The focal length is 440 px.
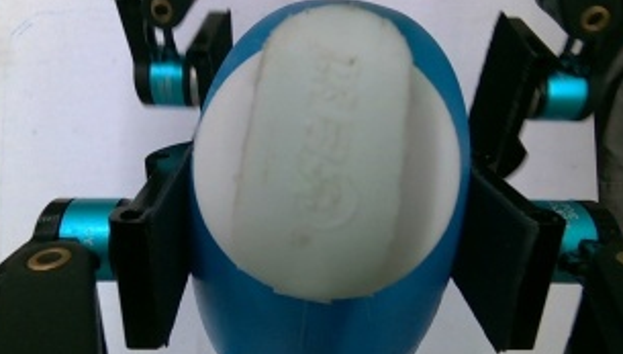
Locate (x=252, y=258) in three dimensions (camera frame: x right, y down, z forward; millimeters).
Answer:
(-10, 13, 72)

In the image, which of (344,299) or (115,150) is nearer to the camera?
(344,299)

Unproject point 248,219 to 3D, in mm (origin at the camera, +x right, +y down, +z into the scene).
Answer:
(-10, 7, 69)

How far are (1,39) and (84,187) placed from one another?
0.151 metres

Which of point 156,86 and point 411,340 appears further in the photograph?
point 156,86

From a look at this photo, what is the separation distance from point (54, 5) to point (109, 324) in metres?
0.273

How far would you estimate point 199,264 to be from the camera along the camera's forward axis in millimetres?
91

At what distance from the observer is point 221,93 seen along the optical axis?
0.266 ft

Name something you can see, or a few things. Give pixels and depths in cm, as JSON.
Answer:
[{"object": "cap", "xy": [323, 156], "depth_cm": 6.7}]

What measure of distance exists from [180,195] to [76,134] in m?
0.318

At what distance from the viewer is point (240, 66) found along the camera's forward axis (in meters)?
0.080

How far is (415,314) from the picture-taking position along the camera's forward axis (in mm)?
90

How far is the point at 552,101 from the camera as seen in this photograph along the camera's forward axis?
4.83 inches

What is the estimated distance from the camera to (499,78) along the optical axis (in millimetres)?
134

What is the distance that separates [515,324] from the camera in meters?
0.082

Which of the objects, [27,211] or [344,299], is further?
[27,211]

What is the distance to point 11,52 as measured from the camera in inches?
14.10

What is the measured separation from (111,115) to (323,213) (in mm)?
338
